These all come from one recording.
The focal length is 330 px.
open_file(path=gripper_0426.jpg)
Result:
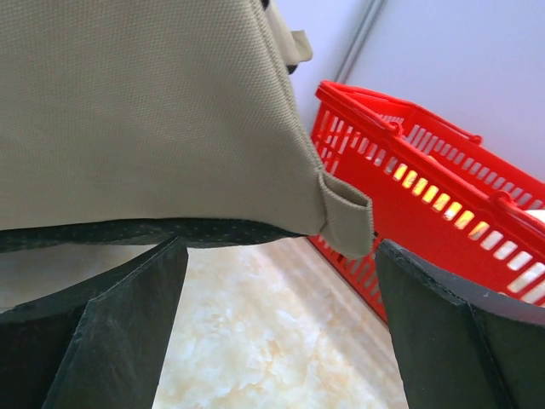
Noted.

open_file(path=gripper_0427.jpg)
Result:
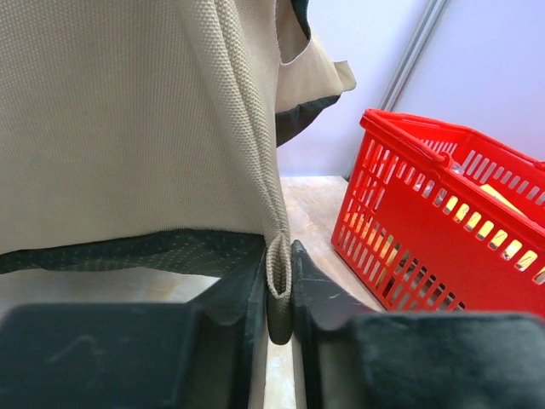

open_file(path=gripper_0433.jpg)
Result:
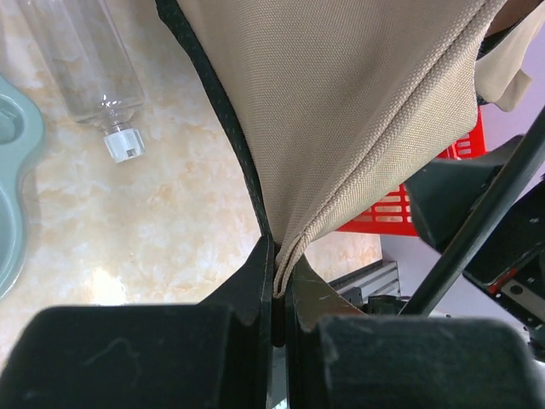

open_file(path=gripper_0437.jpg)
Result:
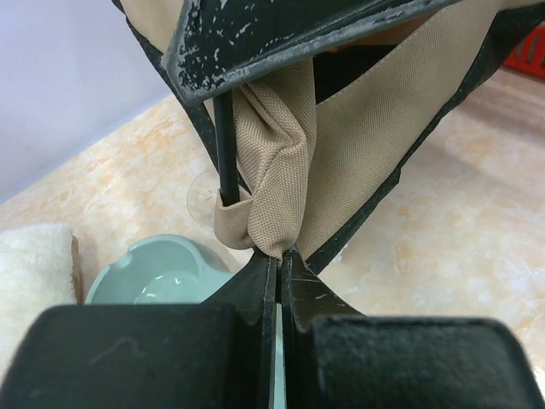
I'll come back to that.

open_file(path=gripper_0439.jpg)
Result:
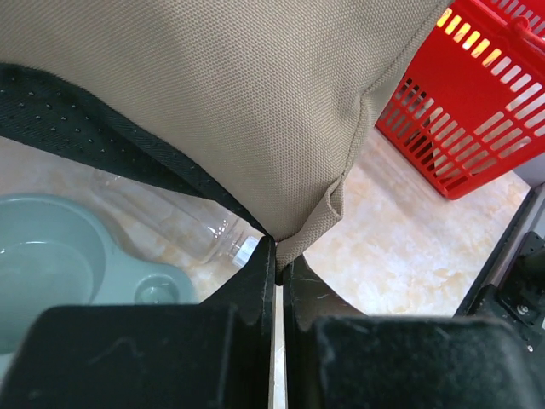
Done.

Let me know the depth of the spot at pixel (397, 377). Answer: Roughly 1.2 inches from the viewpoint.
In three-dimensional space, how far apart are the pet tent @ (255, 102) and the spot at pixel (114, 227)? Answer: I get 11.3 inches.
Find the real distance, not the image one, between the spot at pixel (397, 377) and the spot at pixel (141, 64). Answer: Around 4.4 inches, point to point.
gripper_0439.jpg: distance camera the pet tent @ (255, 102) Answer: The depth is 4.2 inches.
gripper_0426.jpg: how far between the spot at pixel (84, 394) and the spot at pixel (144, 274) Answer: It's about 1.4 inches.
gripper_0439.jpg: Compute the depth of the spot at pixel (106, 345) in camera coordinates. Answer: Somewhere near 1.3 inches.
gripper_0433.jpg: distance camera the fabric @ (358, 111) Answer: Close to 4.1 inches.
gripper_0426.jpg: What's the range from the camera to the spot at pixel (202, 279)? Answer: Roughly 16.8 inches.
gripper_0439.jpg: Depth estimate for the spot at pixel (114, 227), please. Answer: That's 13.4 inches.
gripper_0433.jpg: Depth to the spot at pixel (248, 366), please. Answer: It's about 2.2 inches away.
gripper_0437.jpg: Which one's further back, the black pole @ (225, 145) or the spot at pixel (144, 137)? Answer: The spot at pixel (144, 137) is the farther one.
